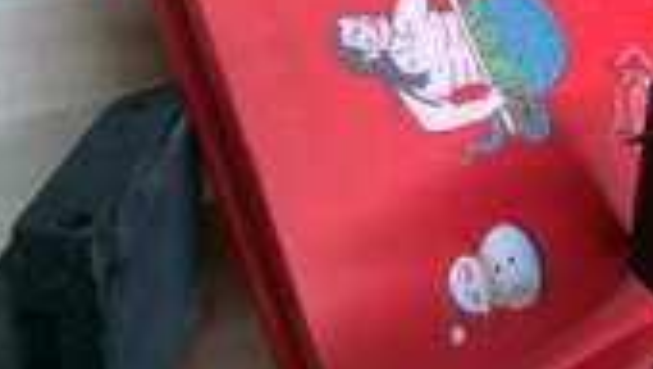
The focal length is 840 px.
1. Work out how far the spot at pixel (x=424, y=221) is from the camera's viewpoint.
approx. 0.093m
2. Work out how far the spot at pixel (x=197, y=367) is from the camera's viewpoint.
approx. 0.117m
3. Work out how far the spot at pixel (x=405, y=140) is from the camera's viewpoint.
approx. 0.094m
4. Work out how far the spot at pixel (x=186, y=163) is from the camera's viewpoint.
approx. 0.090m
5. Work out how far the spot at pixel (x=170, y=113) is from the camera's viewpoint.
approx. 0.088m
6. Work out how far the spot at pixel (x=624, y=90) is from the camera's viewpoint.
approx. 0.117m
